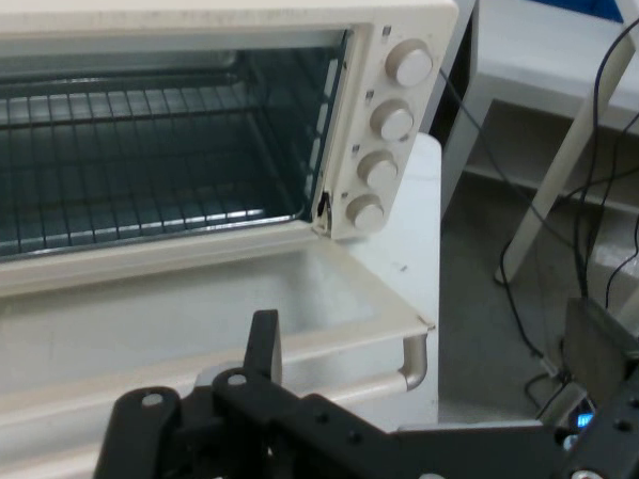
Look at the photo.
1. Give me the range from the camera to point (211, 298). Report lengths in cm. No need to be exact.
68 centimeters
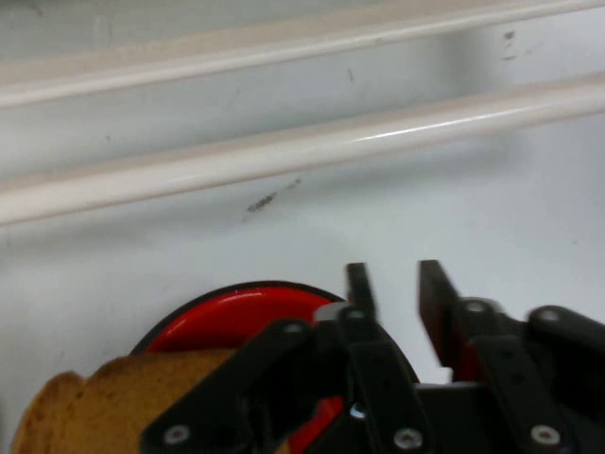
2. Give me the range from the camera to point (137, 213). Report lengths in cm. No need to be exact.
35 centimeters
